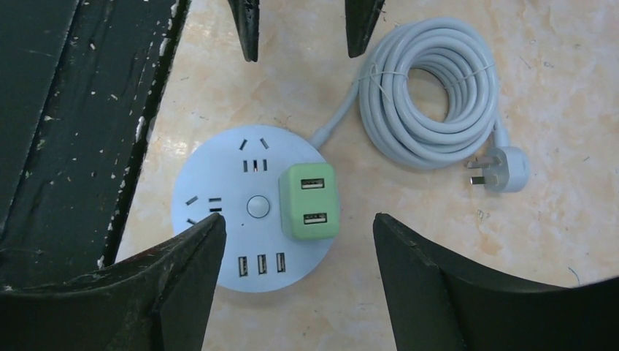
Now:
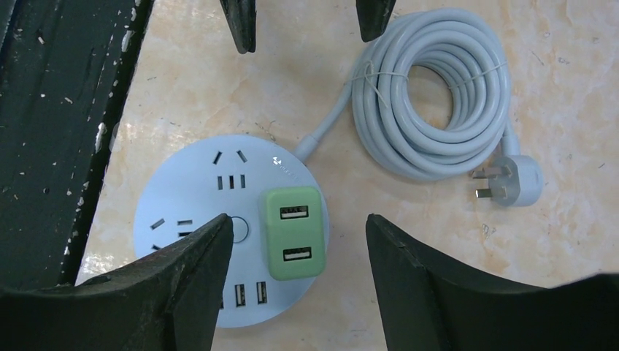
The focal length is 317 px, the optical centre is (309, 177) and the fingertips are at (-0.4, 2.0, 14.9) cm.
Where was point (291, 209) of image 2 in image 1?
[309, 181]
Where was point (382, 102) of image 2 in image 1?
[385, 97]
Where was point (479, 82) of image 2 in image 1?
[471, 81]
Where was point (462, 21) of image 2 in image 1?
[454, 28]
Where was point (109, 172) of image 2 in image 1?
[146, 159]
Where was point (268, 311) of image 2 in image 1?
[286, 279]
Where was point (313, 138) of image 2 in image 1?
[325, 130]
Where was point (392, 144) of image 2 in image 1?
[394, 134]
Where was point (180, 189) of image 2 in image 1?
[211, 172]
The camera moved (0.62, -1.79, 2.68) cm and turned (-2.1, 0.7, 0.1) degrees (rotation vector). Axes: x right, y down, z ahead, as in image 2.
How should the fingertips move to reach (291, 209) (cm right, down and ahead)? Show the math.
In image 1: (309, 181)
Lens distortion: small
Corrected for the turn = (309, 181) rotated by (2.1, -0.7, -0.1) degrees = (305, 169)
Parallax in y = 169 - 209 = -40 px
Pixels from centre = 169 - 177 = -8 px
Depth = (focal length * move down - pixels from centre * move ahead) / parallax = (317 * (-1.79) - (-8) * 2.68) / (-40) = (-567.43 - (-21.44)) / (-40) = -545.99 / (-40) = 13.6 cm
Right of the camera = (x - centre x) * depth / focal length = (291 - 309) * 13.6 / 317 = -0.8 cm
Down from the camera = (y - centre y) * depth / focal length = (209 - 177) * 13.6 / 317 = 1.4 cm
From the fingertips = (right, down, depth) - fingertips = (-0.8, 1.4, 13.6) - (-0.4, 2.0, 14.9) = (-0.4, -0.6, -1.3) cm
Between the fingers? maybe
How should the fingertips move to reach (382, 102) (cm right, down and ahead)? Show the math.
In image 1: (385, 97)
Lens distortion: small, but the parallax is too slight for a reliable depth
Estimated depth: about 18.5 cm
Right of the camera = (x - centre x) * depth / focal length = (382 - 309) * 18.5 / 317 = 4.3 cm
Down from the camera = (y - centre y) * depth / focal length = (102 - 177) * 18.5 / 317 = -4.4 cm
From the fingertips = (right, down, depth) - fingertips = (4.3, -4.4, 18.5) - (-0.4, 2.0, 14.9) = (4.7, -6.4, 3.6) cm
Between the fingers? no
